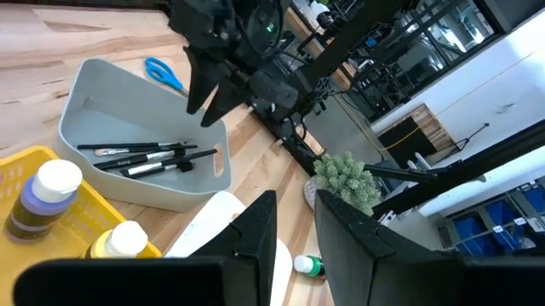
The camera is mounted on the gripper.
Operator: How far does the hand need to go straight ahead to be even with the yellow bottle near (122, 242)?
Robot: Close to 7.6 cm.
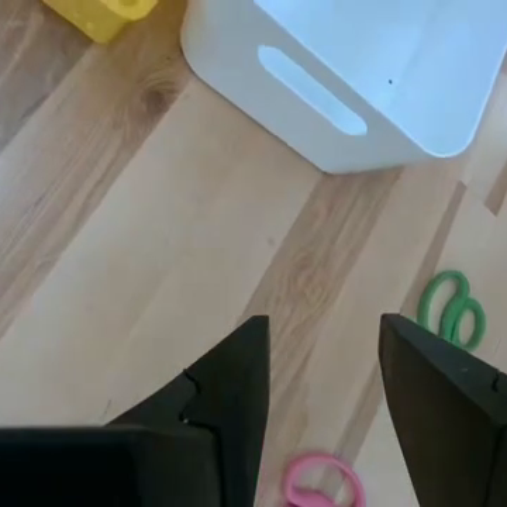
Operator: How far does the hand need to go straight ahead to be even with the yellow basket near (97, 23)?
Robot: Close to 11.4 cm.
